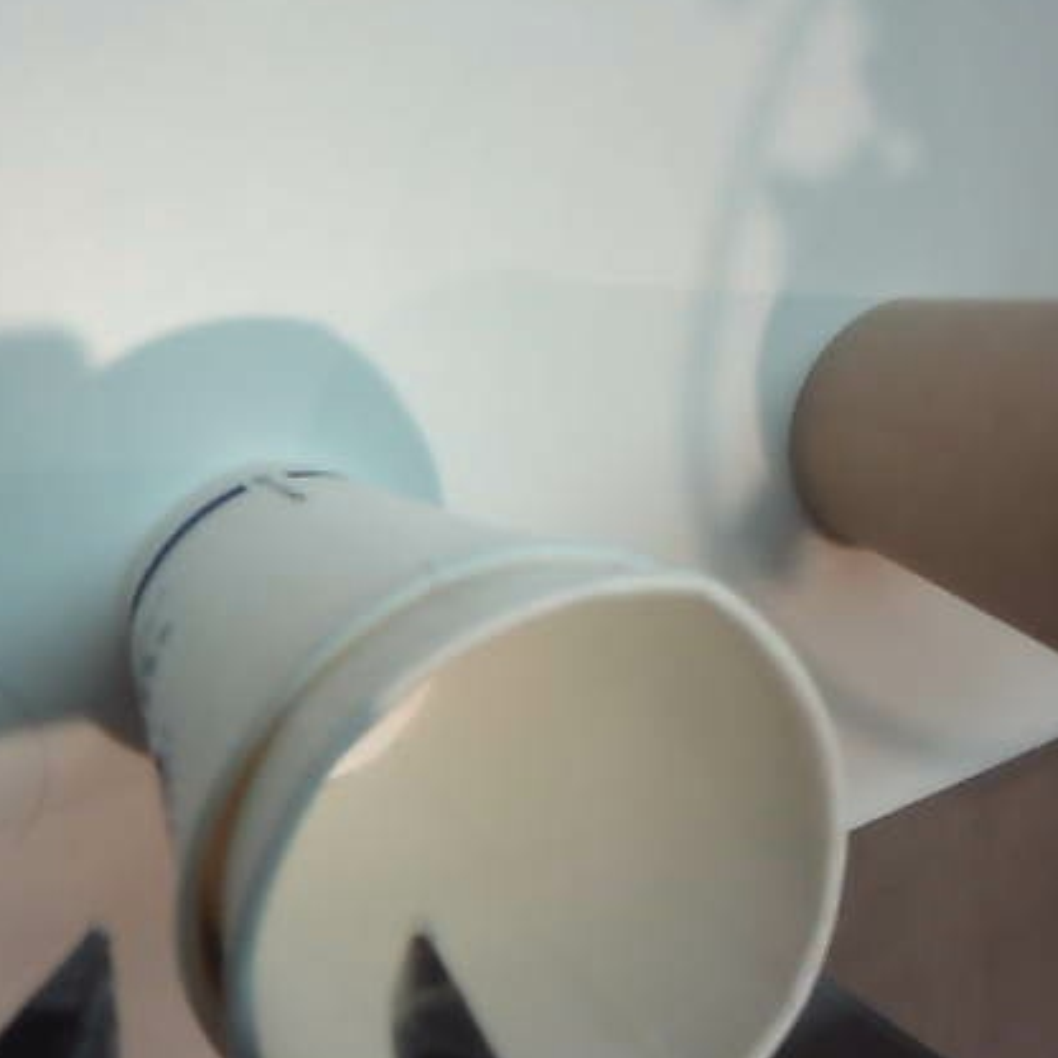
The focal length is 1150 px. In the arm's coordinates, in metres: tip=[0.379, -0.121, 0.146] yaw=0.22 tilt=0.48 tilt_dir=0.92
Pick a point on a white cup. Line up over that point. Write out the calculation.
White cup: at (542, 756)
Where the gripper would land: (226, 916)
Gap right in the picture ≈ 0.062 m
Gap up in the picture ≈ -0.014 m (as if seen from straight overhead; perspective puts the point's pixel above the landing spot)
Picture right, in the arm's axes = (cos(yaw), sin(yaw)) = (cos(0.22), sin(0.22)) = (0.976, 0.218)
Picture up, in the arm's axes = (-sin(yaw), cos(yaw)) = (-0.218, 0.976)
Move = gap right × picture right + gap up × picture up = 0.062 × (0.976, 0.218) + (-0.014) × (-0.218, 0.976) = (0.064, 0.000) m
Target = tip + move = (0.379, -0.121) + (0.064, 0.000) = (0.443, -0.121) m
Distance to move = √(0.064² + 0.000²) = 0.064 m
Already lined up (within 0.02 m)? 0.064 ≥ 0.02, so no
